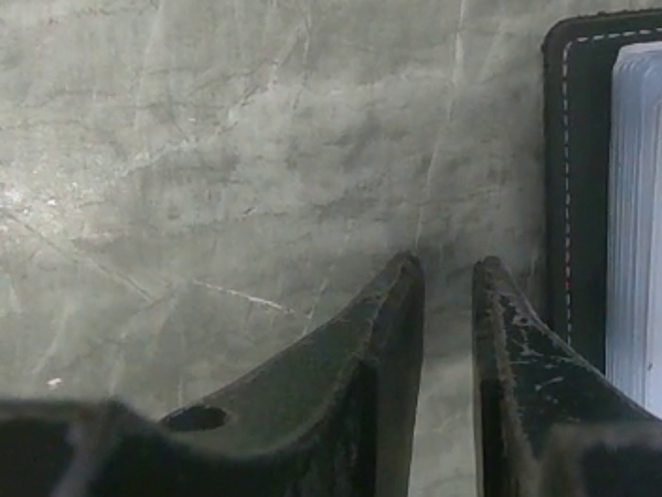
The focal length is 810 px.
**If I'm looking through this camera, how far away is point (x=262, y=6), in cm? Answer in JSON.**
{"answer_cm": 13.2}

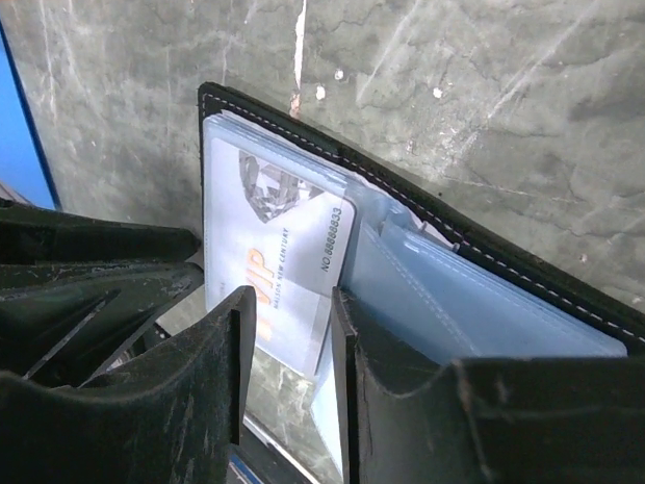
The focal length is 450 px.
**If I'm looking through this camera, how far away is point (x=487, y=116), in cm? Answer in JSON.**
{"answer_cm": 9.9}

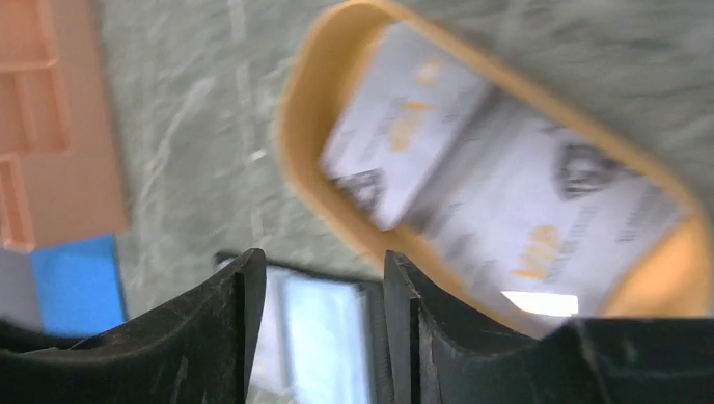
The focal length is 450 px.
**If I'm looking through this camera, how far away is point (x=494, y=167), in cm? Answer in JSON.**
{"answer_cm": 20.6}

